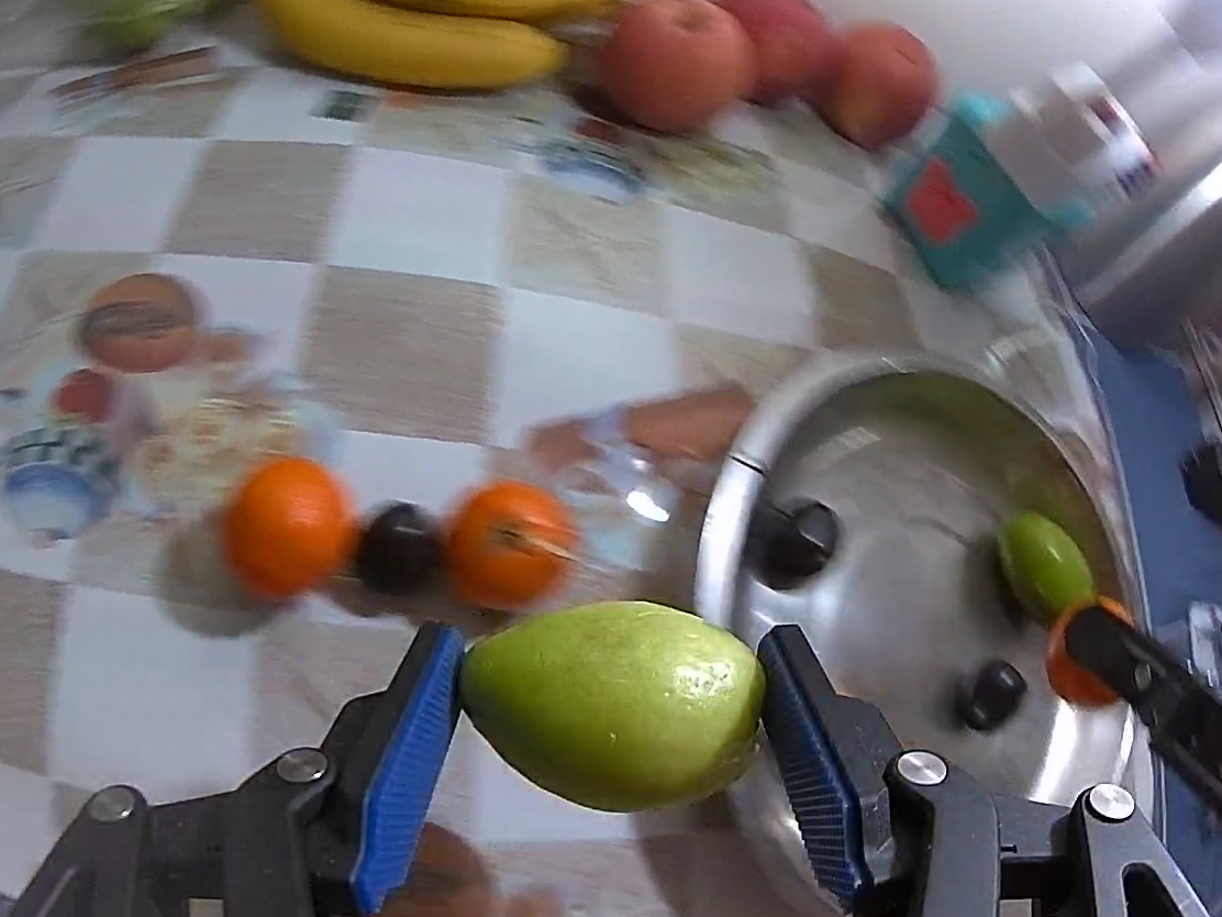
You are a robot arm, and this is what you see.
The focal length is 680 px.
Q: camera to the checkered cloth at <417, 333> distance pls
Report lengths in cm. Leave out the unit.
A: 22.7
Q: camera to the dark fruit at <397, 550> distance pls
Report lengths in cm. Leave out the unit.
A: 18.0
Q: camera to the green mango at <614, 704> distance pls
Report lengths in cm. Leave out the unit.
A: 10.1
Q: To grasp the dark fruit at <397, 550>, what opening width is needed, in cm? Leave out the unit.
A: 2.5
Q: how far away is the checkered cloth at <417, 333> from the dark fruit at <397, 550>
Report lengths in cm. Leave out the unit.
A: 8.3
